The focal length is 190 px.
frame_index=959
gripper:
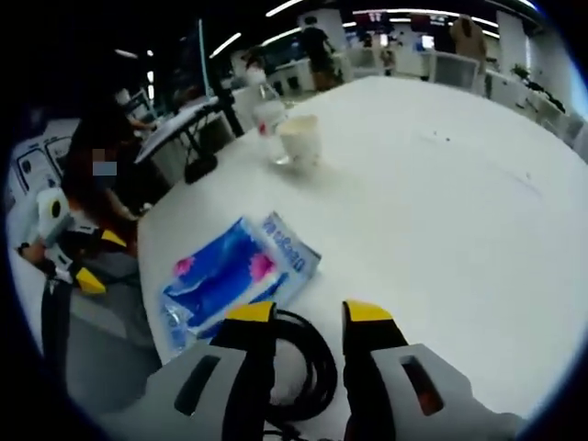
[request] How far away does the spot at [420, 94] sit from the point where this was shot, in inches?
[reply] 18.6 inches
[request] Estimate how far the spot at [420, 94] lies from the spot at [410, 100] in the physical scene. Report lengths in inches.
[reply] 4.1 inches
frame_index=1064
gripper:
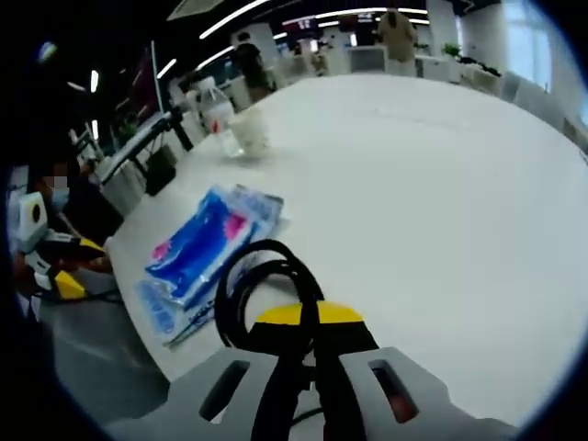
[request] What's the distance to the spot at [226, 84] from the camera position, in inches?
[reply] 126.3 inches
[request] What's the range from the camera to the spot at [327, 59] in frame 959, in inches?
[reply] 99.9 inches
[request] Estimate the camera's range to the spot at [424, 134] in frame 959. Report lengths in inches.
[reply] 12.1 inches
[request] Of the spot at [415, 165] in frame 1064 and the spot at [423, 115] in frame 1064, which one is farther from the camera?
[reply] the spot at [423, 115] in frame 1064
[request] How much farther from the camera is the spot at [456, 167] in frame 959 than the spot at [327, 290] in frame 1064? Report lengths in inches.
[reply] 2.9 inches
